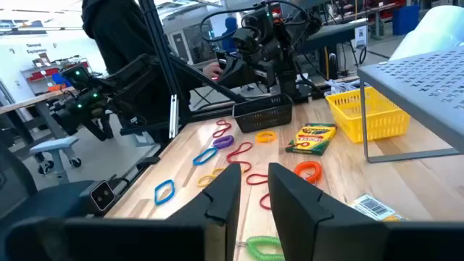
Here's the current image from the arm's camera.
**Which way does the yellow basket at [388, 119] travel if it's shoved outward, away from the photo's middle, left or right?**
Right

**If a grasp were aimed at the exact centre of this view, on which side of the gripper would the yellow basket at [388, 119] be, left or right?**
Right

